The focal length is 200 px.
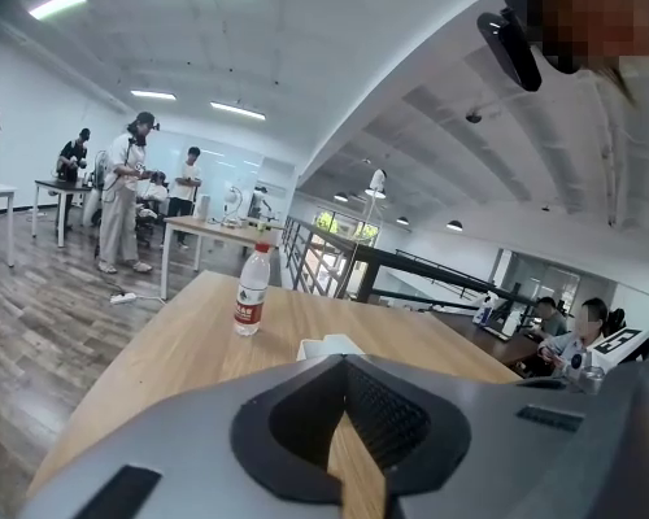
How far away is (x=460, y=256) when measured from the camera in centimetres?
474.0

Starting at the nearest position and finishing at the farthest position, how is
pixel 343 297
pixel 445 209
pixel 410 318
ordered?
pixel 410 318
pixel 343 297
pixel 445 209

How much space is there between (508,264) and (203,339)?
6055 millimetres

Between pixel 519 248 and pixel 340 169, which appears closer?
pixel 519 248

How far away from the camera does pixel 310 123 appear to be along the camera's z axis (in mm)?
4092

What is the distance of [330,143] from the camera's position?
7.959 ft

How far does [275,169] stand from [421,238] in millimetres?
4569

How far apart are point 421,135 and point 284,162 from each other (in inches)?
131.02

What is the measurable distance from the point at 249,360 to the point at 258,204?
5013 millimetres

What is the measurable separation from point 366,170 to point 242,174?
3.43 meters

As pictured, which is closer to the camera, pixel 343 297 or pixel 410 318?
pixel 410 318

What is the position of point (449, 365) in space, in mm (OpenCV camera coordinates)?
(406, 355, 522)

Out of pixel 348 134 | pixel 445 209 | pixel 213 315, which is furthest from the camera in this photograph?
pixel 445 209

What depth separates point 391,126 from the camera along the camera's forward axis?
10.570ft

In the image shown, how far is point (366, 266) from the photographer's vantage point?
3.474 feet

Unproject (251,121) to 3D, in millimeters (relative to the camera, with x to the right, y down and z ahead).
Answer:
(-1830, -3313, 4051)

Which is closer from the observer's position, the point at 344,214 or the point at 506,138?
the point at 506,138

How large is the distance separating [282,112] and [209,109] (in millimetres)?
1784

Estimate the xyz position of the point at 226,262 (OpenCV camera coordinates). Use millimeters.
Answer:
(-1612, 54, 3085)

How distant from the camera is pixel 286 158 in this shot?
15.410 ft

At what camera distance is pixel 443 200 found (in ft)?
17.04

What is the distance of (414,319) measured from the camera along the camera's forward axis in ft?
2.87

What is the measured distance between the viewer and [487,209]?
4.21m
